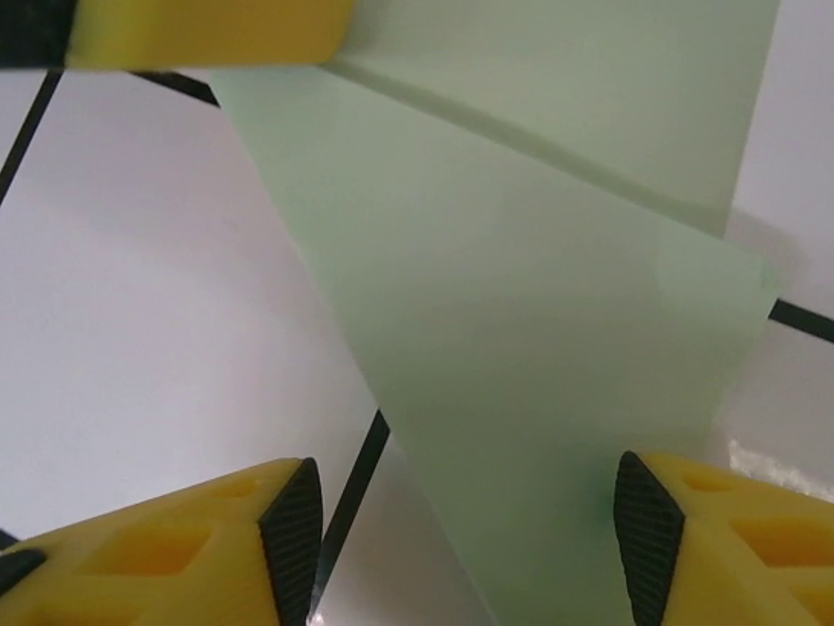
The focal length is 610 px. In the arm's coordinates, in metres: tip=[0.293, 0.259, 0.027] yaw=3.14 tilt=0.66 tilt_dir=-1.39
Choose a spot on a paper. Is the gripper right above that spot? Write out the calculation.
Paper: pixel (548, 320)
Going straight down, the gripper lands at: (480, 473)
Offset right in the image ≈ 0.013 m
Offset up in the image ≈ 0.026 m
Image right, in the arm's axes = (cos(yaw), sin(yaw)) = (cos(3.14), sin(3.14)) = (-1.000, 0.002)
Image up, in the arm's axes = (-sin(yaw), cos(yaw)) = (-0.002, -1.000)
Move = offset right * image right + offset up * image up = 0.013 * (-1.000, 0.002) + 0.026 * (-0.002, -1.000) = (-0.013, -0.026) m
Goal = tip + move = (0.293, 0.259) + (-0.013, -0.026) = (0.280, 0.233) m
Distance to move = sqrt((-0.013)^2 + (-0.026)^2) = 0.029 m
Lined up (within 0.02 m)? 0.029 >= 0.02, so no
